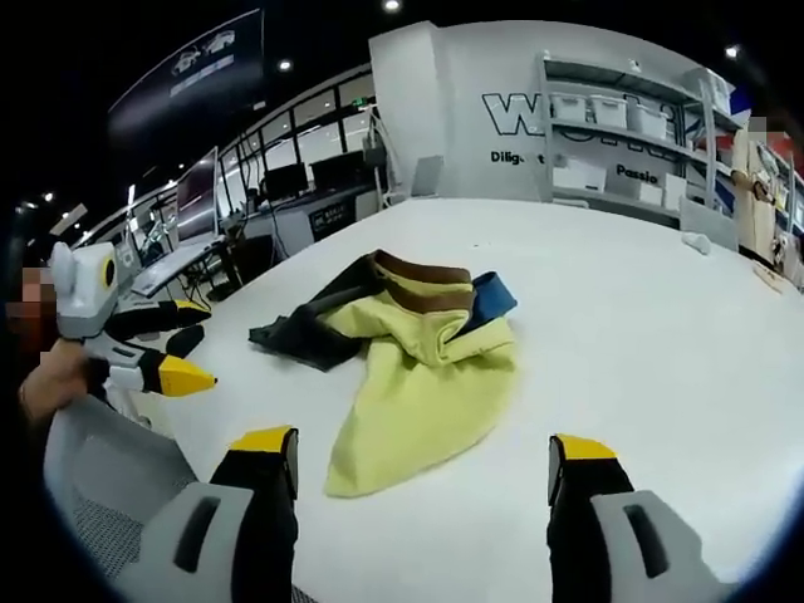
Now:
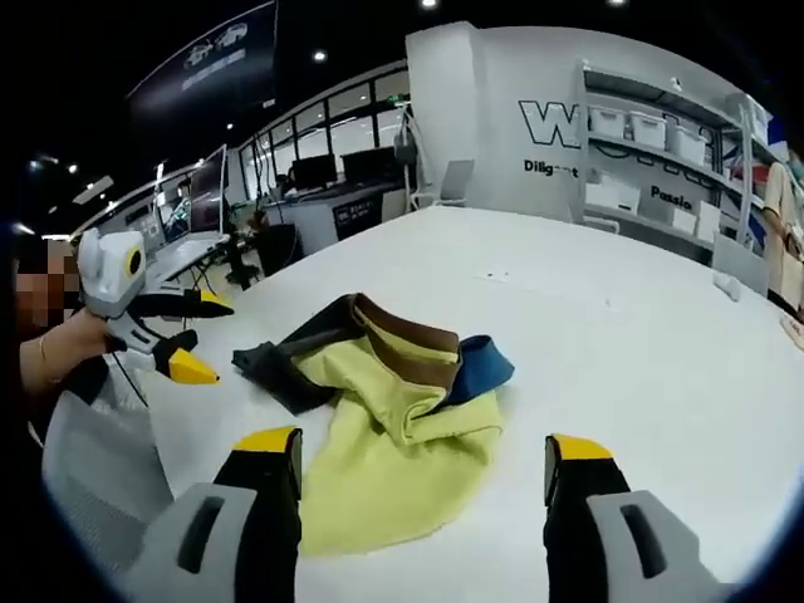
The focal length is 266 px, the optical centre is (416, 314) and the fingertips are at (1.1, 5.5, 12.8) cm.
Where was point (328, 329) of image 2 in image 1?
[351, 287]
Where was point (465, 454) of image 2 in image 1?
[491, 370]
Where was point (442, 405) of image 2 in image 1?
[466, 329]
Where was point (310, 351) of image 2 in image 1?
[335, 308]
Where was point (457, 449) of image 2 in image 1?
[483, 367]
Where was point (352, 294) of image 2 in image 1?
[371, 253]
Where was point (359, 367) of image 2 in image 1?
[387, 311]
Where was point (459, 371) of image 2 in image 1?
[475, 299]
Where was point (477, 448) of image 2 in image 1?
[501, 361]
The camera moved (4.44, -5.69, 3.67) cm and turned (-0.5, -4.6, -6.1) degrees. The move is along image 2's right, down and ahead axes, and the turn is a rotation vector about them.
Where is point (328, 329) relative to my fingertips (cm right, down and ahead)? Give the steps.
Same point in image 1: (351, 287)
Lens distortion: small
Without the rotation = (351, 287) rotated by (0.5, 4.6, 6.1) degrees = (376, 280)
Parallax in y = 280 - 329 = -49 px
Pixels from centre = 280 - 314 = -34 px
Depth = (focal length * move down - pixels from centre * move ahead) / parallax = (266 * (-5.69) - (-34) * 3.67) / (-49) = (-1513.54 - (-124.78)) / (-49) = -1388.76 / (-49) = 28.3 cm
Right of the camera: about -9.7 cm
Down from the camera: about 1.7 cm
Offset = (right, down, depth) - fingertips = (-9.7, 1.7, 28.3) - (1.1, 5.5, 12.8) = (-10.8, -3.8, 15.5) cm
Between the fingers? no
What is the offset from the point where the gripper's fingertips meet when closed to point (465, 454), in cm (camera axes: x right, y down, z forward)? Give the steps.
Same point in image 1: (491, 370)
Lens distortion: too large to triangulate
Estimated depth: about 19.4 cm
Right of the camera: about 4.0 cm
Down from the camera: about 11.5 cm
Offset = (right, down, depth) - fingertips = (4.0, 11.5, 19.4) - (1.1, 5.5, 12.8) = (2.9, 6.0, 6.6) cm
Between the fingers? no
